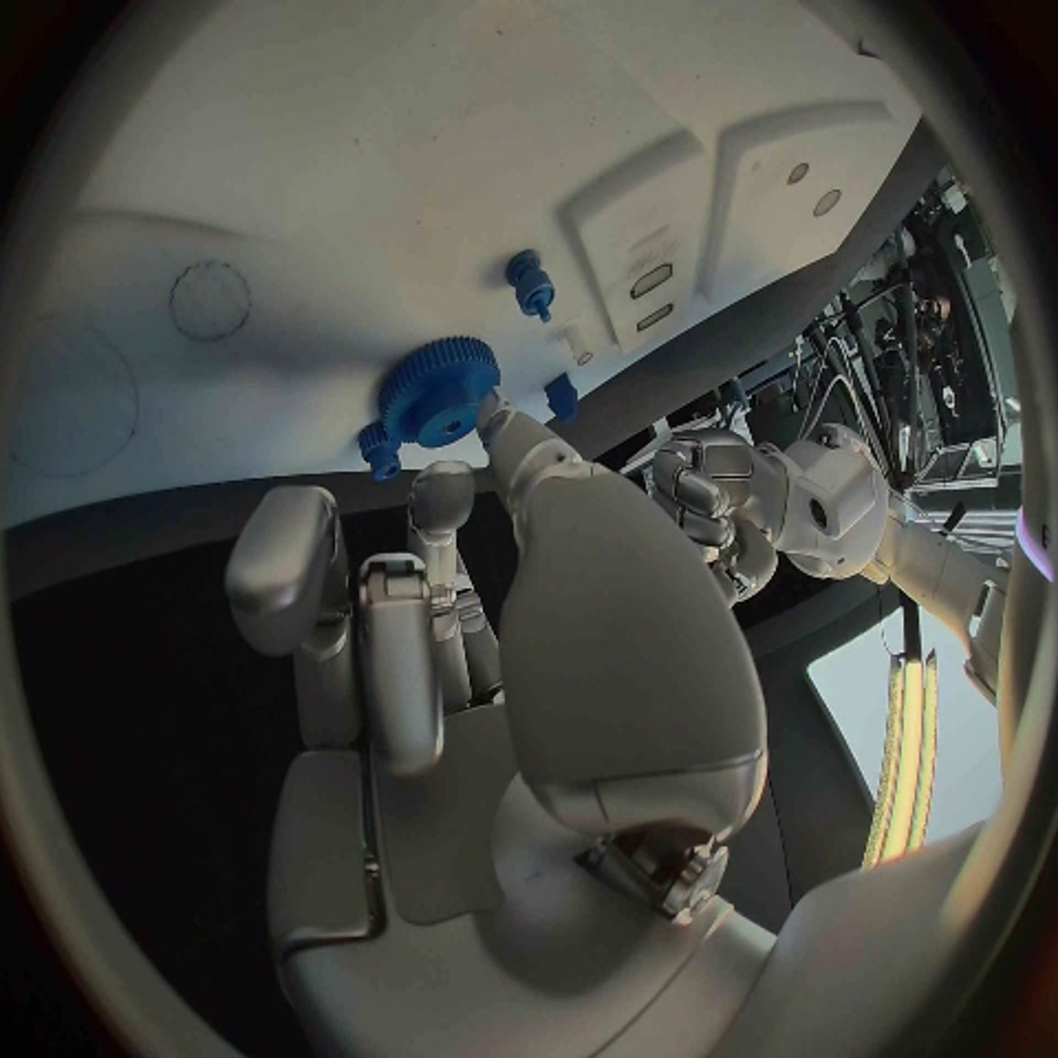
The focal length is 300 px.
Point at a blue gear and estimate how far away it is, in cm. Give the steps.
Location: (430, 397)
Opposite edges: (381, 422), (497, 364)
Span in pixels = sqrt((497 - 381)**2 + (422 - 364)**2) = 130 px
Actual span ~ 5.7 cm
Depth = focal length * actual span / span in pixels = 300 * 5.7 / 130 = 13.2 cm
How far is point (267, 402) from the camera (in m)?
0.09
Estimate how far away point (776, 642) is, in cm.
203.6
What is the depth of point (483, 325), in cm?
11.6
